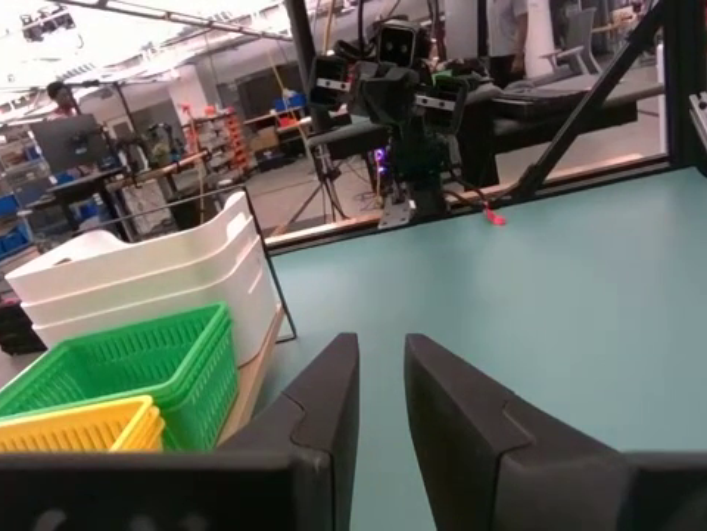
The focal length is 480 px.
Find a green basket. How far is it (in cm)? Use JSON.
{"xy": [165, 359], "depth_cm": 41.9}
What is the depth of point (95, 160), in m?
4.18
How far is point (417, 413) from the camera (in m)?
0.09
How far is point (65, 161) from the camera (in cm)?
404.7
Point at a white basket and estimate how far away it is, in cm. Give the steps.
Location: (93, 260)
Endpoints: (10, 282), (250, 218)
Size in the image = √((250 − 10)² + (282 − 218)²) = 248 px
True size ≈ 21.4 cm
Depth = focal length × true size / size in the image = 480 × 21.4 / 248 = 41.4 cm
